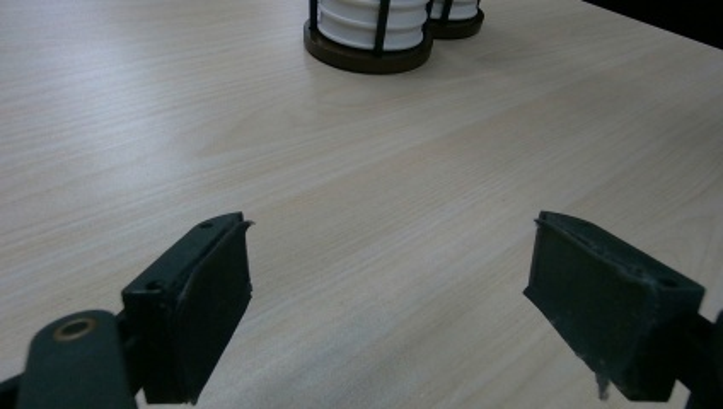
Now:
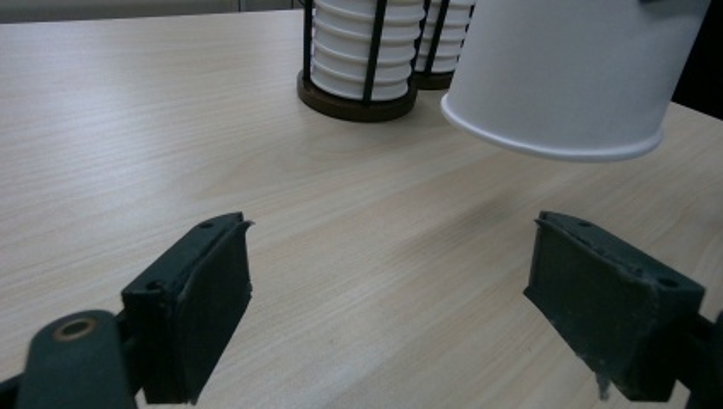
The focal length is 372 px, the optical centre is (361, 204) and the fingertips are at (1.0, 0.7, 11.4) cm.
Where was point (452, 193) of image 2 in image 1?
[470, 147]
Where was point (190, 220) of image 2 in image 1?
[192, 178]
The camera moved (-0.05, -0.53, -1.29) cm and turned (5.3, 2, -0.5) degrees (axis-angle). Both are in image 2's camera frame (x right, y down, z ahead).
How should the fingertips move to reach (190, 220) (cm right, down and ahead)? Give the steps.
Match in image 1: (192, 178)
Lens distortion: small
Corrected for the turn = (192, 178) rotated by (-5.3, -2, 0.5) degrees = (177, 211)
Shift in x = 177 - 190 = -13 px
Pixels from centre = 177 - 361 = -184 px
Depth = (focal length * move right - pixels from centre * move ahead) / shift = (372 * (-0.05) - (-184) * (-1.29)) / (-13) = (-18.6 - 237.36) / (-13) = -255.96 / (-13) = 19.7 cm
Right of the camera = (x - centre x) * depth / focal length = (190 - 361) * 19.7 / 372 = -9.1 cm
Down from the camera = (y - centre y) * depth / focal length = (220 - 204) * 19.7 / 372 = 0.8 cm
Offset = (right, down, depth) - fingertips = (-9.1, 0.8, 19.7) - (1.0, 0.7, 11.4) = (-10.1, 0.1, 8.3) cm
Between the fingers? no
